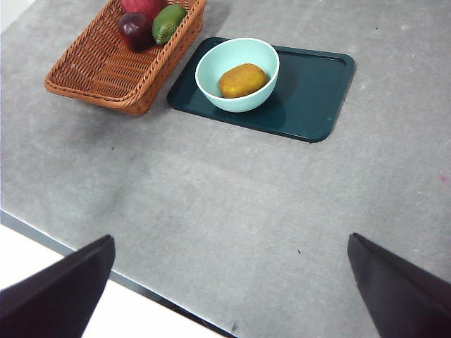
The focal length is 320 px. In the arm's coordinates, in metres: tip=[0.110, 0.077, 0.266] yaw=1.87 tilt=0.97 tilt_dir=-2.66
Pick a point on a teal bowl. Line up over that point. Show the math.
Teal bowl: at (235, 52)
Spot straight below the gripper: (293, 326)
Offset right in the picture ~ -0.044 m
Offset up in the picture ~ 0.368 m
Picture right, in the arm's axes = (cos(yaw), sin(yaw)) = (cos(1.87), sin(1.87)) = (-0.295, 0.956)
Picture up, in the arm's axes = (-sin(yaw), cos(yaw)) = (-0.956, -0.295)
Move = offset right * picture right + offset up * picture up = -0.044 * (-0.295, 0.956) + 0.368 * (-0.956, -0.295) = (-0.339, -0.151) m
Goal = tip + move = (0.110, 0.077) + (-0.339, -0.151) = (-0.229, -0.074) m
Distance to move = sqrt((-0.339)**2 + (-0.151)**2) = 0.371 m
Already lined up (within 0.02 m)? 0.371 >= 0.02, so no
